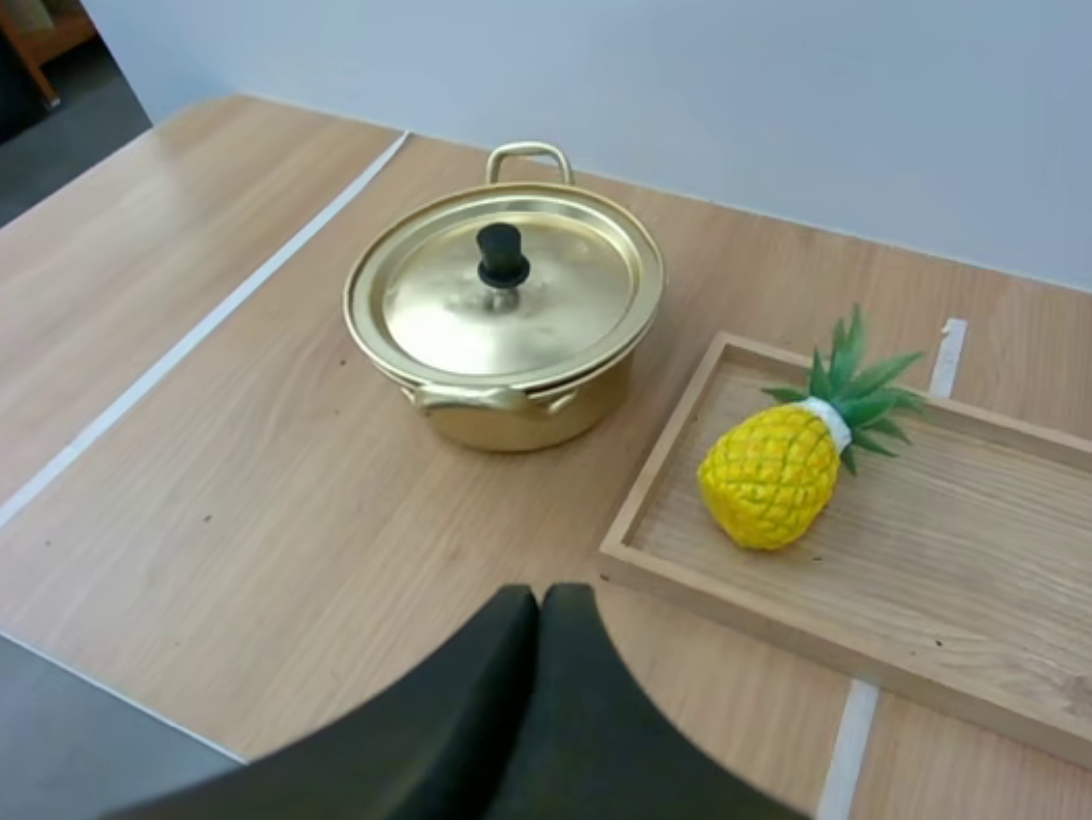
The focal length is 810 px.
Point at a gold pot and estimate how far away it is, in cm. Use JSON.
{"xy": [507, 302], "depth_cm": 41.5}
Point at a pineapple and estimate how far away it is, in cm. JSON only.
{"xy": [769, 472], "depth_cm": 35.6}
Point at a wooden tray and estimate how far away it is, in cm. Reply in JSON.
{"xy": [1005, 571], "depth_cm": 38.4}
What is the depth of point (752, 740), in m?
0.344
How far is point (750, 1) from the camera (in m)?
0.476
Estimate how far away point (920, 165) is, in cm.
50.7
